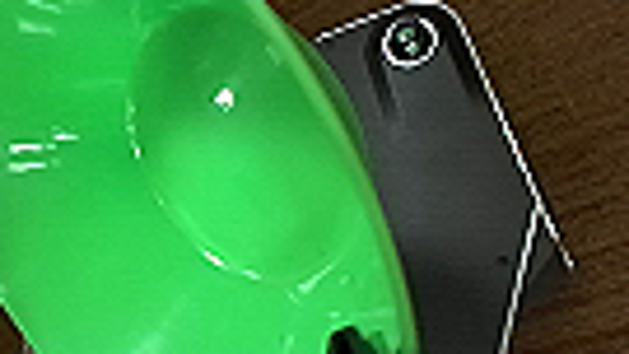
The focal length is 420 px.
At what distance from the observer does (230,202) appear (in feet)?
0.60

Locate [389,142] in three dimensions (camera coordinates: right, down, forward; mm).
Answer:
(77, -37, 442)

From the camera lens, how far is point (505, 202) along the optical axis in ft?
1.28

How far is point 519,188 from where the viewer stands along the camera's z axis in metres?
0.39

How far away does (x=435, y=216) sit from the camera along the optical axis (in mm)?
409

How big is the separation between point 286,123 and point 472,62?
0.33 metres

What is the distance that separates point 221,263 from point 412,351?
108 mm

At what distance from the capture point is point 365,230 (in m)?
0.16

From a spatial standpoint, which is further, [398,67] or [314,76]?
[398,67]

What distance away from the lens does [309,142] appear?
0.537ft

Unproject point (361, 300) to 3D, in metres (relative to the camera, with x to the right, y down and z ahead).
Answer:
(0.016, 0.044, 0.152)

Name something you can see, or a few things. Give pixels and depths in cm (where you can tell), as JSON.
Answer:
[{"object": "bright green bowl", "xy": [142, 165], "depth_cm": 19.5}, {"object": "dark brown wood-grain floor", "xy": [608, 86]}]

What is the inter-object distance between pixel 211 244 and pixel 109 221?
0.05 metres

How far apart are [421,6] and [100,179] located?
0.40m

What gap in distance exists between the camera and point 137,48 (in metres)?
0.18

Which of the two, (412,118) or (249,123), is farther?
(412,118)

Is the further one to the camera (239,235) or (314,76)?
(239,235)

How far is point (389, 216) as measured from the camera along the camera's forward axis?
445mm
